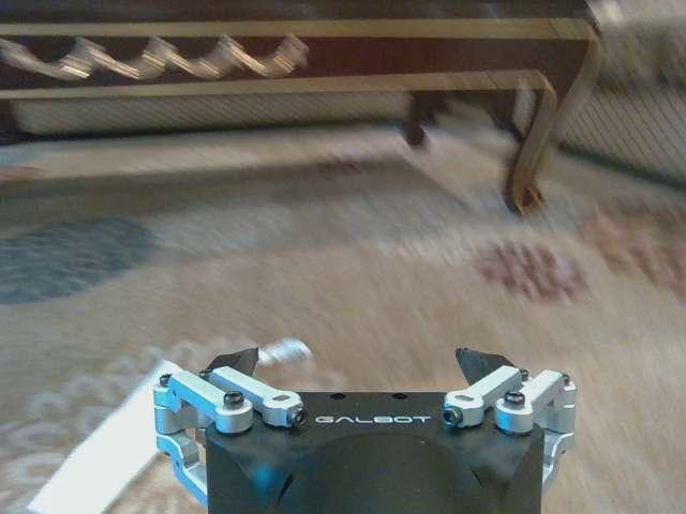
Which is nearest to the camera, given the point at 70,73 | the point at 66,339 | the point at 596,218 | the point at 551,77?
the point at 66,339

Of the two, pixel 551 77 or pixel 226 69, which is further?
pixel 551 77

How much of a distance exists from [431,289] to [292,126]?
4.667 ft

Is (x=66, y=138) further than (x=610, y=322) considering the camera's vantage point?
Yes

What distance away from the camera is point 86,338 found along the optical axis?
0.620 meters

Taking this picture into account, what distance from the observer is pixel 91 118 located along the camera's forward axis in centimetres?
172.4

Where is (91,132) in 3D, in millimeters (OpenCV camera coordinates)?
(-1039, -541, 1759)

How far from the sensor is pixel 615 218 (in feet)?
3.303

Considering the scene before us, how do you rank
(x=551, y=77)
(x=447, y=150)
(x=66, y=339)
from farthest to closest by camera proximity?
1. (x=447, y=150)
2. (x=551, y=77)
3. (x=66, y=339)

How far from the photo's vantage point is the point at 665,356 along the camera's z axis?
1.897 feet

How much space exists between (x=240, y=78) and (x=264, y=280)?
1.181 ft

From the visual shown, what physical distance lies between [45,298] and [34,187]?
72.0 centimetres

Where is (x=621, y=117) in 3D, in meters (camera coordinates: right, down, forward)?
(0.867, -0.438, 1.269)

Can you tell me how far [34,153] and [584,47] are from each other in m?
1.825

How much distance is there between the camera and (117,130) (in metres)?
1.776

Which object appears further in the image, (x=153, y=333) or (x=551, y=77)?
(x=551, y=77)

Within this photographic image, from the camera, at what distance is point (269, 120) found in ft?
6.207

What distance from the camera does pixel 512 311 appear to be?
2.220ft

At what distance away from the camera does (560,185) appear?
4.008 ft

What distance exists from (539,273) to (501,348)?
0.255 metres

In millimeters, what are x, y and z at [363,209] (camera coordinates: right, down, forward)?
(67, -129, 1070)

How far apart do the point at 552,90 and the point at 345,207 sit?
1.734ft

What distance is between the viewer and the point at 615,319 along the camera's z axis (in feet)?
2.137
